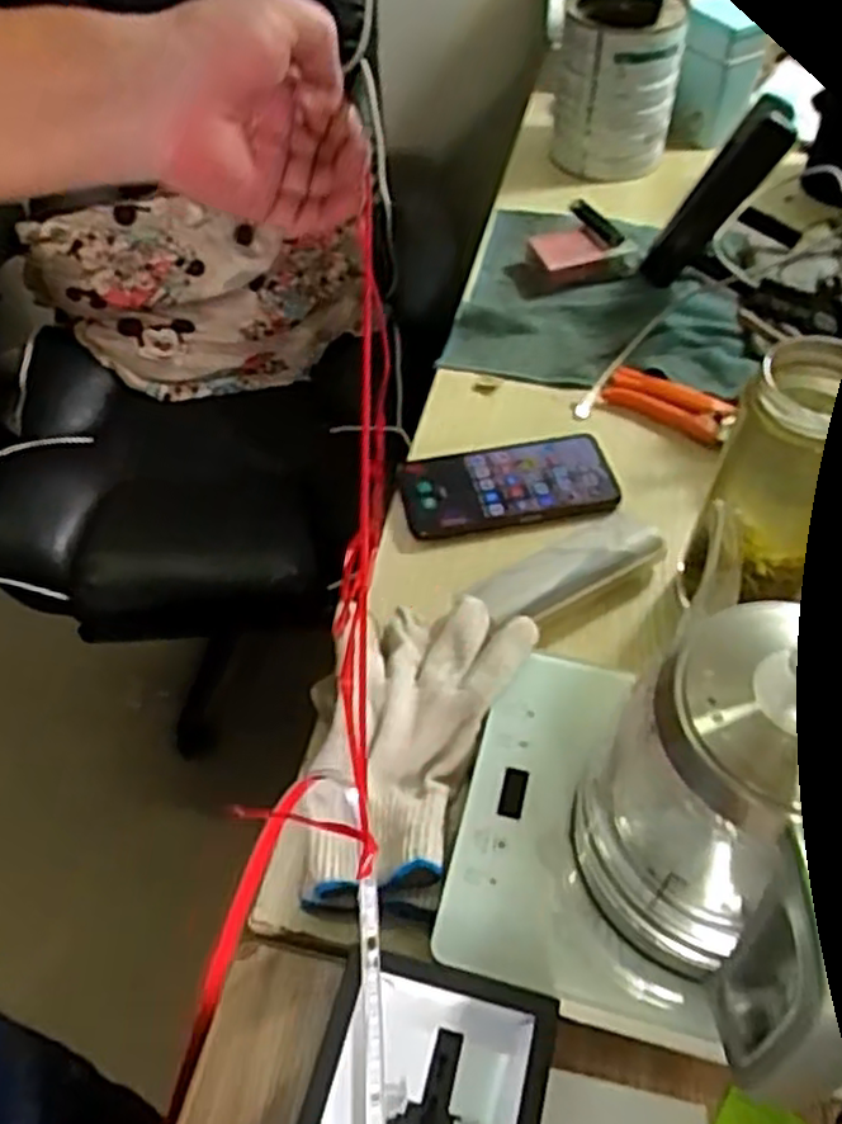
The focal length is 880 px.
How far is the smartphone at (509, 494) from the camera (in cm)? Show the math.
Opposite edges: (402, 507), (614, 473)
Actual span across the line of sight ≈ 16.5 cm
Apparent span = √((614 - 402)² + (507 - 473)²) = 215 px
Distance = focal length · actual span / apparent span = 880 · 16.5 / 215 = 67.5 cm
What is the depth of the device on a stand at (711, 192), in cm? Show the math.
Opposite edges: (787, 105), (655, 286)
Actual span across the line of sight ≈ 20.0 cm
Apparent span = √((787 - 655)² + (286 - 105)²) = 224 px
Distance = focal length · actual span / apparent span = 880 · 20.0 / 224 = 78.6 cm
